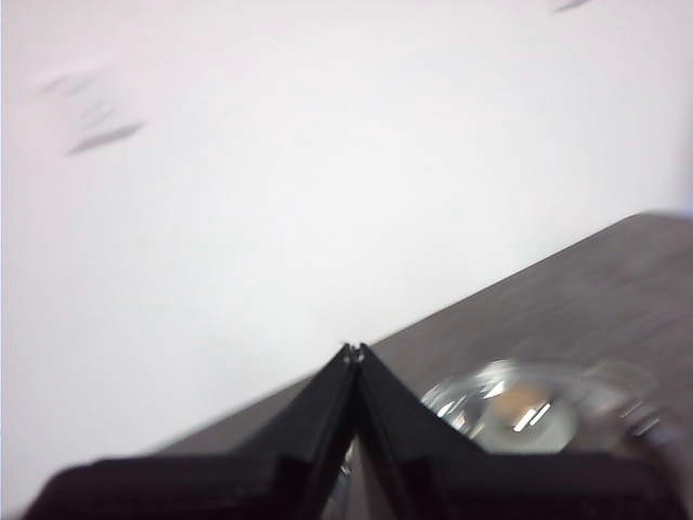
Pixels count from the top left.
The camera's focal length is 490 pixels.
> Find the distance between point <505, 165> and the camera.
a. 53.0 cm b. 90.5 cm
b. 90.5 cm
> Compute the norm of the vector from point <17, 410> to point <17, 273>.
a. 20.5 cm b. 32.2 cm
a. 20.5 cm
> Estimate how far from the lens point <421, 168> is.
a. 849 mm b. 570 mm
a. 849 mm
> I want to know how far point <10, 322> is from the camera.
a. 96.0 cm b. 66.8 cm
b. 66.8 cm
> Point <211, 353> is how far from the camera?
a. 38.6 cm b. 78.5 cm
b. 78.5 cm
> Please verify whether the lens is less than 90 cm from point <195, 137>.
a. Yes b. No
a. Yes
